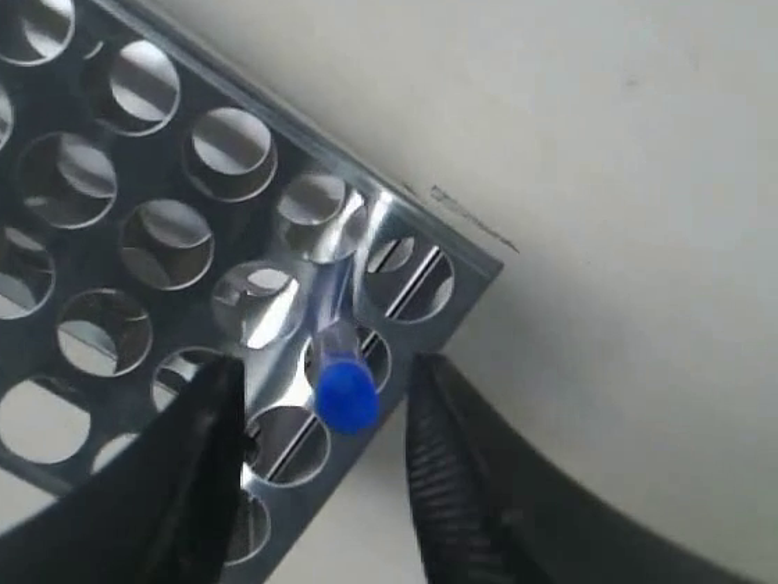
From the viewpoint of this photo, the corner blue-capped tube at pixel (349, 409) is 13 cm away.
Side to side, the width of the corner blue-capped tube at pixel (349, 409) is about 1 cm.
